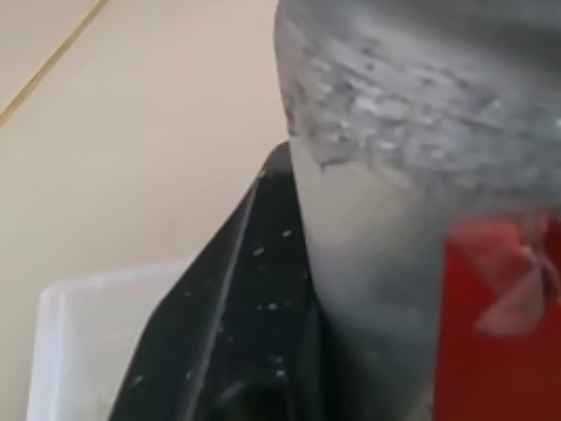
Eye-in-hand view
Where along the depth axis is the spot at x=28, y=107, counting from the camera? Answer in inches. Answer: 17.2 in
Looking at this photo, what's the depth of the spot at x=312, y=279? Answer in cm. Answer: 6.8 cm
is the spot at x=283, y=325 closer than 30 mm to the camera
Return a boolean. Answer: false
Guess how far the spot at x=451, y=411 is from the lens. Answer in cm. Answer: 6.0 cm
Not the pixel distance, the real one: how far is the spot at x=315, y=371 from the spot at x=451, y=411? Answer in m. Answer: 0.011 m
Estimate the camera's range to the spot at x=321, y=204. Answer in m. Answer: 0.062 m
